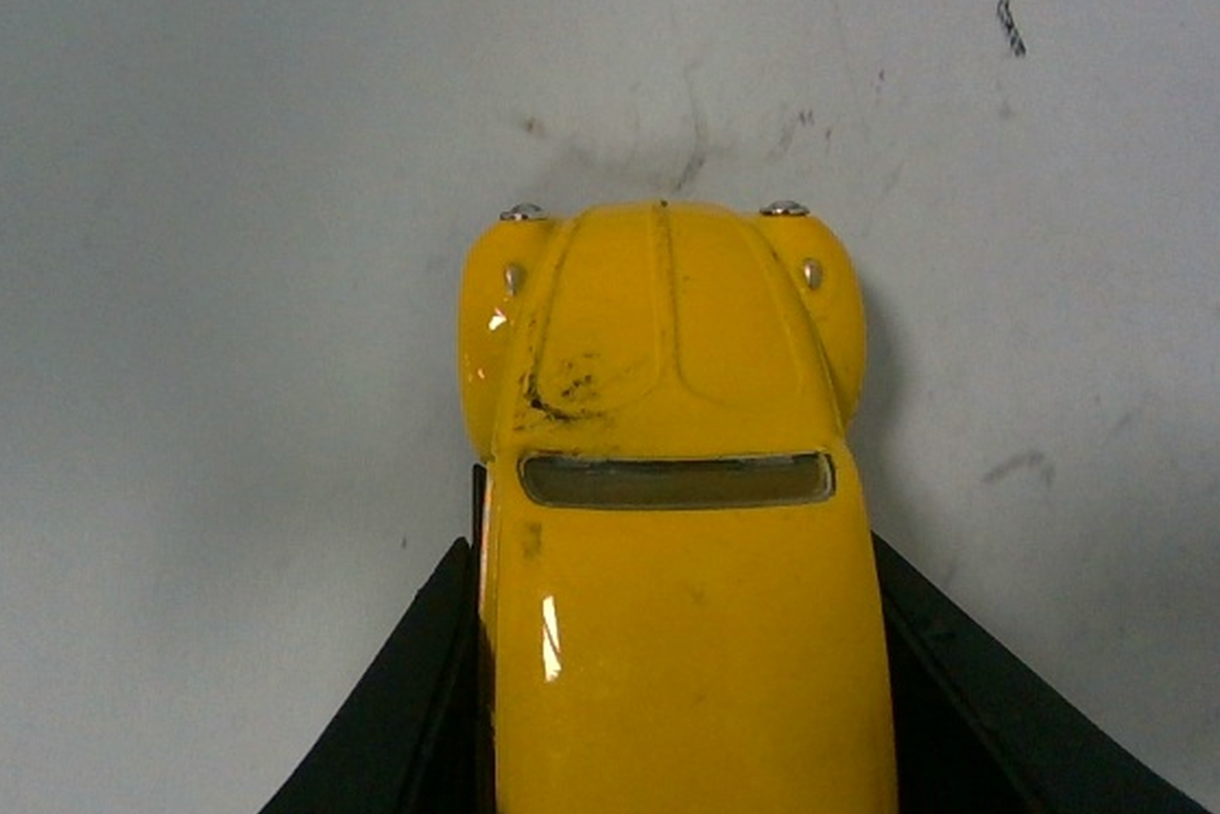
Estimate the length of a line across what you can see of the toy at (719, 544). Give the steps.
Real size ~ 3.8 cm
Edge pixels: (478, 561), (869, 534)
Size in pixels = sqrt((869 - 478)**2 + (561 - 534)**2) = 392 px
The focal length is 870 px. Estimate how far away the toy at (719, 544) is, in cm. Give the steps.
Distance from the camera = focal length * real size / size in pixels = 870 * 3.8 / 392 = 8.4 cm
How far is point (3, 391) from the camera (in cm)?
12.2
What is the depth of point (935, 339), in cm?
12.2
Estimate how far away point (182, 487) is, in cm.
11.8
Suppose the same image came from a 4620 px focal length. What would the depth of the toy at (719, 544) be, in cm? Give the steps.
Distance from the camera = focal length * real size / size in pixels = 4620 * 3.8 / 392 = 44.8 cm
